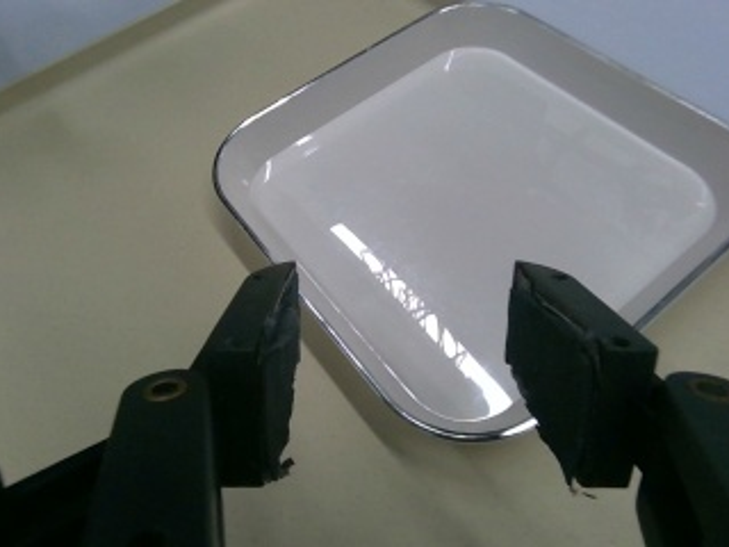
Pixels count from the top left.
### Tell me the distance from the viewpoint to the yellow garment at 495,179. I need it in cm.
not in view

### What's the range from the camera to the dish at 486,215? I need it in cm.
approx. 19 centimetres

